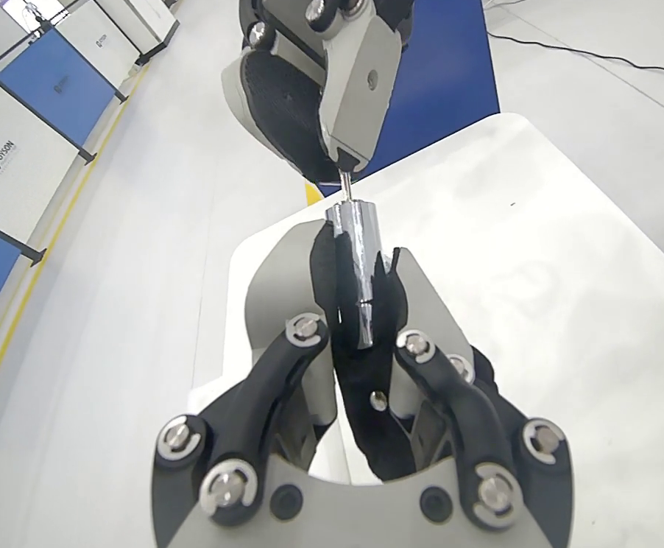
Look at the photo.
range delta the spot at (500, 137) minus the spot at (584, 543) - 0.27 m
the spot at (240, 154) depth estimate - 2.28 m
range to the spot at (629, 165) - 1.03 m
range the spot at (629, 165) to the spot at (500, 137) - 0.87 m
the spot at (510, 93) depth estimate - 1.47 m
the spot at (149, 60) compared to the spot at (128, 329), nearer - The spot at (128, 329)
